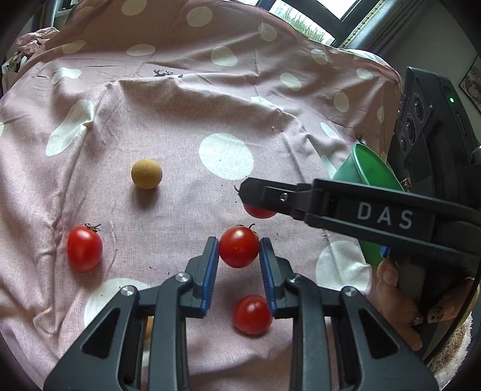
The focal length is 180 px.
**Question:** Is the green bowl seen at (358, 162)'s pixel x-coordinate greater than half the image width?
**Answer:** Yes.

**Question:** Would it be wrong to deny that the tan round fruit seen at (146, 170) is to the left of the cherry tomato seen at (252, 318), from the camera's perspective?
**Answer:** Yes.

**Question:** Suppose the picture is reflected across a vertical line. Would the round red tomato seen at (239, 242) then sit to the left or right of the tan round fruit seen at (146, 170)?
**Answer:** Left.

